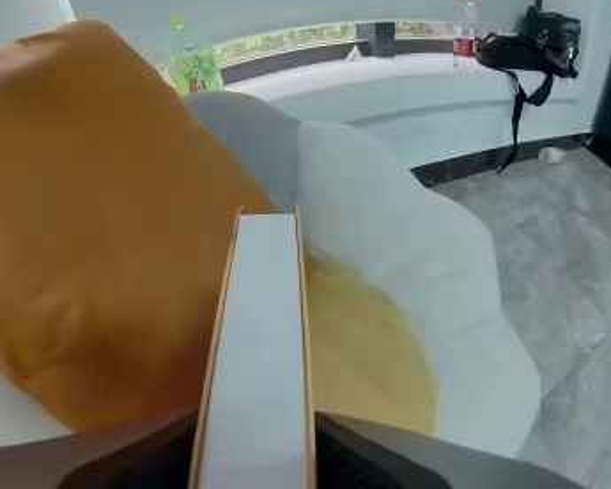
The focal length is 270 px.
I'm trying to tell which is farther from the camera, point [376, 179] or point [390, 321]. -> point [376, 179]
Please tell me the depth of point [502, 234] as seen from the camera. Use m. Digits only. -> 0.730
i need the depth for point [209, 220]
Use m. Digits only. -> 0.263
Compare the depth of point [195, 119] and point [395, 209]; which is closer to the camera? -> point [195, 119]
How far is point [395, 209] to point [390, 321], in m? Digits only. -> 0.176
